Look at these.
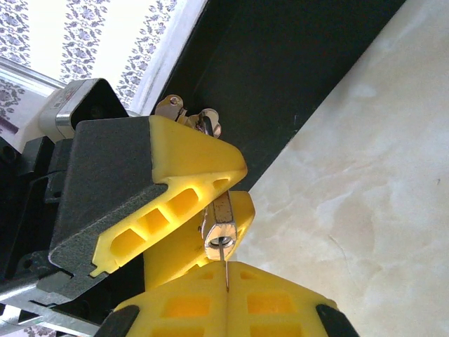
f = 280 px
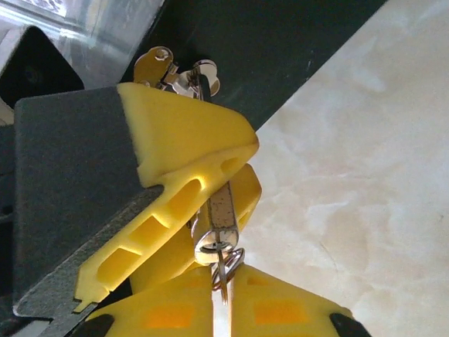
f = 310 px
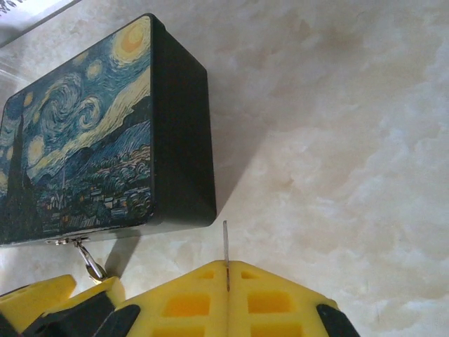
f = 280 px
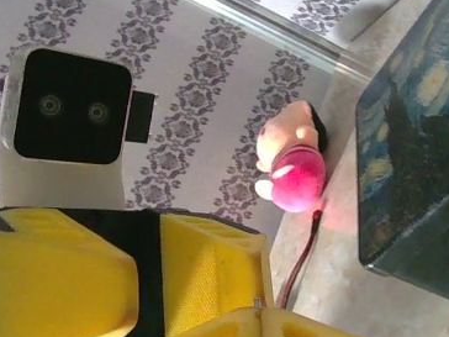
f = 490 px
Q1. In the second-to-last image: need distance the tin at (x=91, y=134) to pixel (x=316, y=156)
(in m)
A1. roughly 0.188 m

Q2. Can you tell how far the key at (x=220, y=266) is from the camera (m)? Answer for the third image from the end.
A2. roughly 0.089 m

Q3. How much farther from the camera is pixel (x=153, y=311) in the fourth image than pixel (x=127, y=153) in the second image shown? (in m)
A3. 0.110 m

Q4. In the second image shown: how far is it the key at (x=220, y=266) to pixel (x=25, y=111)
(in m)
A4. roughly 0.071 m

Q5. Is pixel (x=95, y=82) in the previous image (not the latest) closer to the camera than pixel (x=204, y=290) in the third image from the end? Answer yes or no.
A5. no

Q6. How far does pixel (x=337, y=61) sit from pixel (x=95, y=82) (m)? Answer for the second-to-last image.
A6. roughly 0.212 m

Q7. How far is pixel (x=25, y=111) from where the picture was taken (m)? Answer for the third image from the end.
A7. roughly 0.084 m

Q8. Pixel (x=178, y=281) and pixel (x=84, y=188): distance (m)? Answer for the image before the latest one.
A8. roughly 0.179 m

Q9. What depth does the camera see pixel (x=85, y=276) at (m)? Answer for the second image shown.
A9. roughly 0.066 m

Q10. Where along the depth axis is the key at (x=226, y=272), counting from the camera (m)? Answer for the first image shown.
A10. roughly 0.080 m

